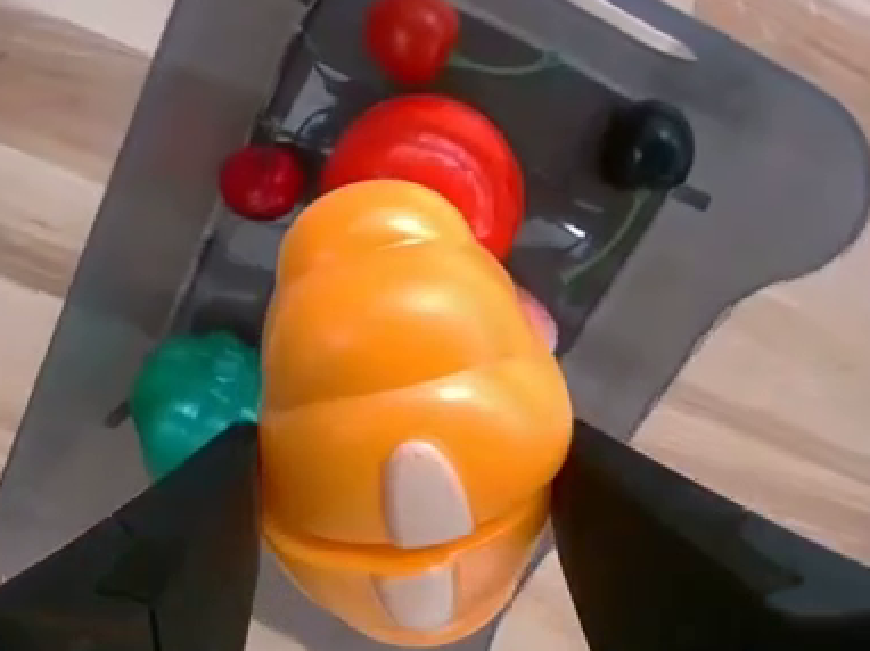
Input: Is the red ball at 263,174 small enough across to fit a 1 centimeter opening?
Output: No
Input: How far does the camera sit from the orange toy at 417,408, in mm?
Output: Approximately 87 millimeters.
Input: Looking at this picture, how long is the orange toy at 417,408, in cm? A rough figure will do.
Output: Approximately 6 centimeters.
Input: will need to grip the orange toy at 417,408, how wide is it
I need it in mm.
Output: About 40 millimeters, judging by the image.
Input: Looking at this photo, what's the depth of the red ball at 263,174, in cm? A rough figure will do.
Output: Approximately 21 centimeters.
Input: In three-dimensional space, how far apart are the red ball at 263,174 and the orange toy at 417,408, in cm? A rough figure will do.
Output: That's roughly 14 centimeters.
